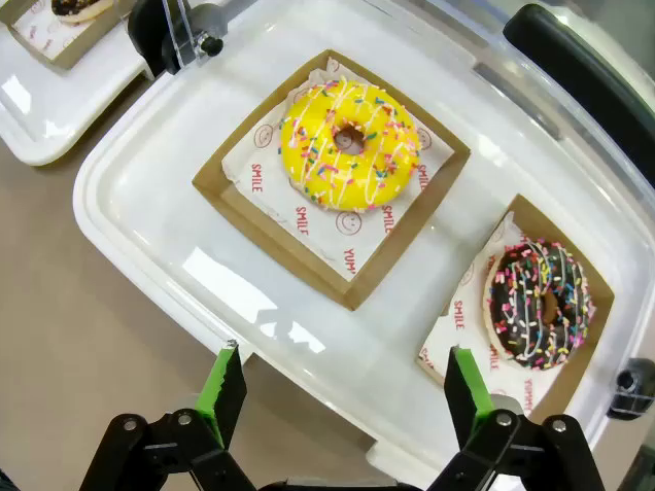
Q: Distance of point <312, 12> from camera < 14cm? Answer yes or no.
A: no
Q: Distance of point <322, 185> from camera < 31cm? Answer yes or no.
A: yes
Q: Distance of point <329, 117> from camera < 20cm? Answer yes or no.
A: no
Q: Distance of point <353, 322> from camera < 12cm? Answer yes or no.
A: no
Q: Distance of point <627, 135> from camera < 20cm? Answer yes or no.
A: yes
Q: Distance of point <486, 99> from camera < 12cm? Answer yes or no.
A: no
